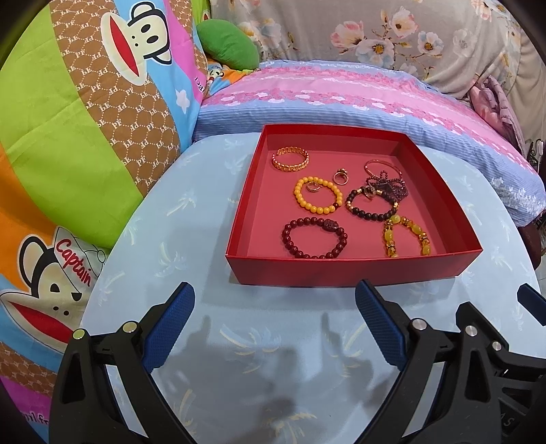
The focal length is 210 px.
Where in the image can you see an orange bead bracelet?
[317, 199]

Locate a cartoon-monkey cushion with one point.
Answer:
(68, 137)

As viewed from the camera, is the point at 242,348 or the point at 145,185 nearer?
the point at 242,348

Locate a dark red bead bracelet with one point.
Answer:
(315, 238)

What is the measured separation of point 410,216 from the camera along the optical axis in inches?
8.76

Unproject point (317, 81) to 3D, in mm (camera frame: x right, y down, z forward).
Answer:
(149, -468, 575)

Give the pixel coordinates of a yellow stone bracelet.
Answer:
[406, 236]

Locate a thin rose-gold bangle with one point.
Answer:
(382,167)

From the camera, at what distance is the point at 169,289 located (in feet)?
0.612

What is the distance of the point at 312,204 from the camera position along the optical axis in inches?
9.81

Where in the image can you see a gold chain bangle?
(290, 159)

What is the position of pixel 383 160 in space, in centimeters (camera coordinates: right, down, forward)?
(18.3, -10.2, 30.5)

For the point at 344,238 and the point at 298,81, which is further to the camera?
the point at 298,81

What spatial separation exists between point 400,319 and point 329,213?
17.7 cm

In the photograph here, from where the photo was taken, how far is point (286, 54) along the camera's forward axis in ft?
2.863

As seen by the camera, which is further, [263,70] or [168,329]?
[263,70]

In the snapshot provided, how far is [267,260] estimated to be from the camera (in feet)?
0.481

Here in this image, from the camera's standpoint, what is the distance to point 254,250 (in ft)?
0.690

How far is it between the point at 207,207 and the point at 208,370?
19.1 cm

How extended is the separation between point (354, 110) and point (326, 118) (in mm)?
70

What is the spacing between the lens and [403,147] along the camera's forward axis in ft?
0.941

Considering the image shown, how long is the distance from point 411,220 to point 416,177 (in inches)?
3.34

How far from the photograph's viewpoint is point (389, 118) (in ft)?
1.209
